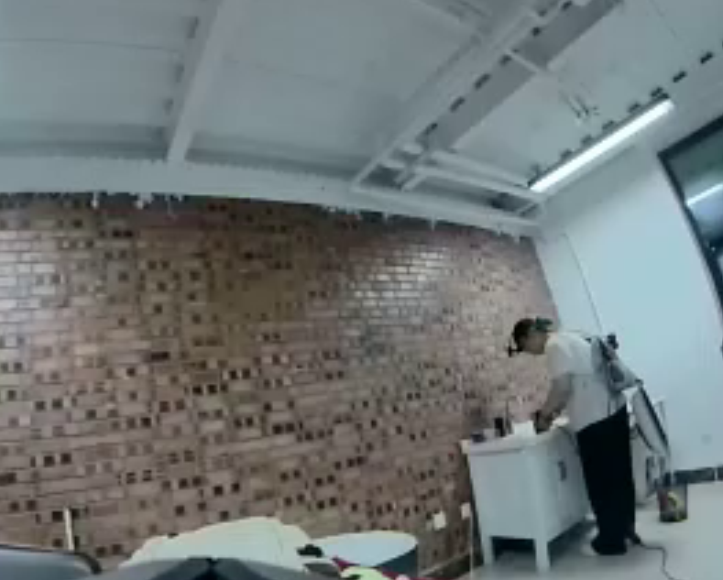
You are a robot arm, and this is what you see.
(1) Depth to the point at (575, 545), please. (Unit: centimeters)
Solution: 230.5 cm
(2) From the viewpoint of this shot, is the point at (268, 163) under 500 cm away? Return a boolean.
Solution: true
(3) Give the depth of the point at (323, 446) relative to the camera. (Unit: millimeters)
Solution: 2009 mm
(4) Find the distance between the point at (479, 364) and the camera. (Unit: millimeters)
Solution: 2939 mm
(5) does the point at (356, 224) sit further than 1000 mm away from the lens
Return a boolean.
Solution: true
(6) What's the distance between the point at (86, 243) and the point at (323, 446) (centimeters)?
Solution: 154.8 cm
